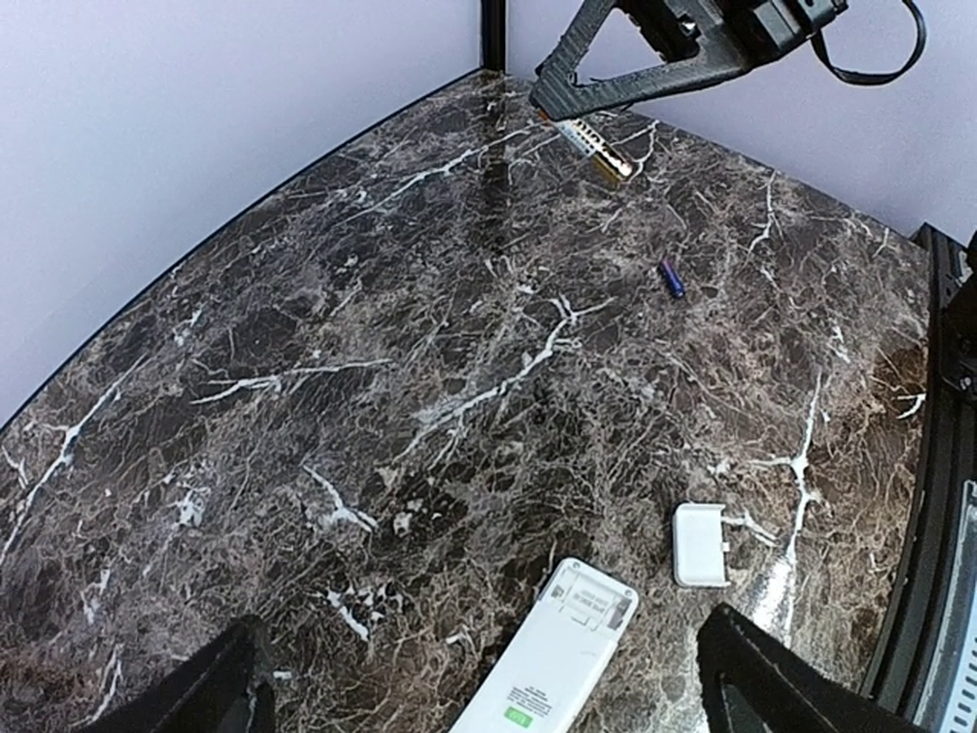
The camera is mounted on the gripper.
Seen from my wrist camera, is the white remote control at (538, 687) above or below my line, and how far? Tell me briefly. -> Jog 174 millimetres down.
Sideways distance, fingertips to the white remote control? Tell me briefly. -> Around 31 millimetres to the right.
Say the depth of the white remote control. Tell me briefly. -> About 249 millimetres from the camera.
